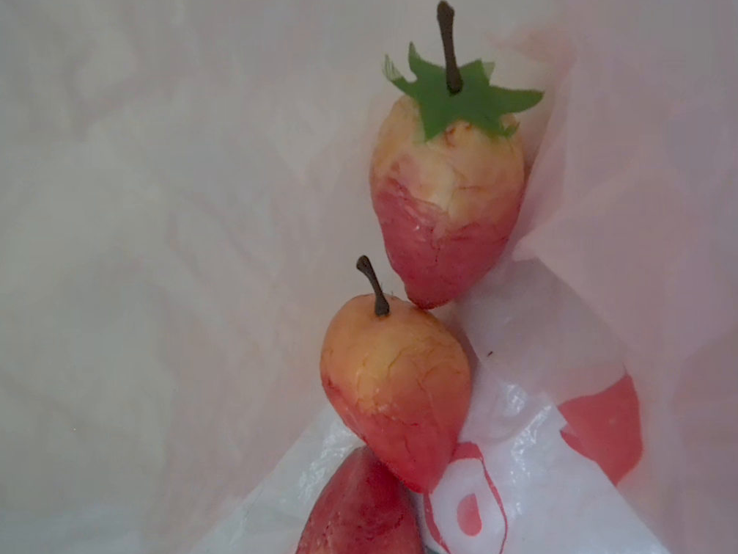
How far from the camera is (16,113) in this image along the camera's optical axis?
0.282m

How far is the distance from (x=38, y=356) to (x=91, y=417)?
59 mm

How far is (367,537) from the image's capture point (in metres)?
0.152

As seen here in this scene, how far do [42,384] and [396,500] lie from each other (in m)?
0.327

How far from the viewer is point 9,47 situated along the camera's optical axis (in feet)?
0.863

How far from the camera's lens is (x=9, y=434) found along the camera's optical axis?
1.293ft

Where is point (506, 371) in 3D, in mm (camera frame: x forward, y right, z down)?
(164, 49, 31)

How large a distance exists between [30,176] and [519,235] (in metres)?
0.274

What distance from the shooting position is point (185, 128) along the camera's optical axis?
0.980ft

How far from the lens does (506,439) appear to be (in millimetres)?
160

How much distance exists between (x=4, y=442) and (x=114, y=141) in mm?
244

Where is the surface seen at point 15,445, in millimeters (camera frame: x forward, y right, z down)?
(393, -252, 117)

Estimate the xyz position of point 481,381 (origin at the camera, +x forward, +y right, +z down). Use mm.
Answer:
(172, 42, 36)

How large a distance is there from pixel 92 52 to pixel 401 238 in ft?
0.659

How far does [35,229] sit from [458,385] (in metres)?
0.285

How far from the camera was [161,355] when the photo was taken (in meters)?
0.352

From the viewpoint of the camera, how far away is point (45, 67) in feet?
0.875

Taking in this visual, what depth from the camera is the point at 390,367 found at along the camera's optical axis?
15.2 cm
